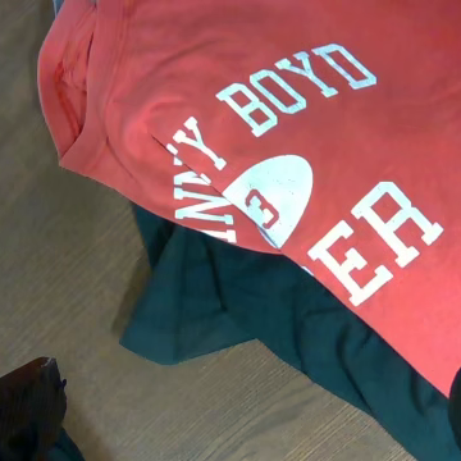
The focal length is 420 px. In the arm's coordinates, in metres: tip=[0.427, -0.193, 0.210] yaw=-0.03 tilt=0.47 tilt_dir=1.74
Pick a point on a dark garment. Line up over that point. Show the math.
Dark garment: at (229, 295)
Going straight down, the gripper lands at: (285, 286)
Offset right in the picture ≈ -0.041 m
Offset up in the picture ≈ -0.008 m
Picture right, in the arm's axes = (cos(yaw), sin(yaw)) = (cos(-0.03), sin(-0.03)) = (1.000, -0.030)
Picture up, in the arm's axes = (-sin(yaw), cos(yaw)) = (0.030, 1.000)
Move = offset right · picture right + offset up · picture up = -0.041 · (1.000, -0.030) + (-0.008) · (0.030, 1.000) = (-0.041, -0.007) m
Goal = tip + move = (0.427, -0.193) + (-0.041, -0.007) = (0.386, -0.200) m
Distance to move = √((-0.041)² + (-0.007)²) = 0.042 m
Lined up before the move (within 0.02 m)? 0.042 ≥ 0.02, so no
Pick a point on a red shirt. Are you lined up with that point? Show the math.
Red shirt: at (369, 126)
Going straight down, the gripper lands at: (285, 286)
Offset right in the picture ≈ 0.056 m
Offset up in the picture ≈ 0.109 m
Picture right, in the arm's axes = (cos(yaw), sin(yaw)) = (cos(-0.03), sin(-0.03)) = (1.000, -0.030)
Picture up, in the arm's axes = (-sin(yaw), cos(yaw)) = (0.030, 1.000)
Move = offset right · picture right + offset up · picture up = 0.056 · (1.000, -0.030) + 0.109 · (0.030, 1.000) = (0.059, 0.107) m
Goal = tip + move = (0.427, -0.193) + (0.059, 0.107) = (0.486, -0.086) m
Distance to move = √(0.059² + 0.107²) = 0.122 m
Lined up (within 0.02 m)? 0.122 ≥ 0.02, so no
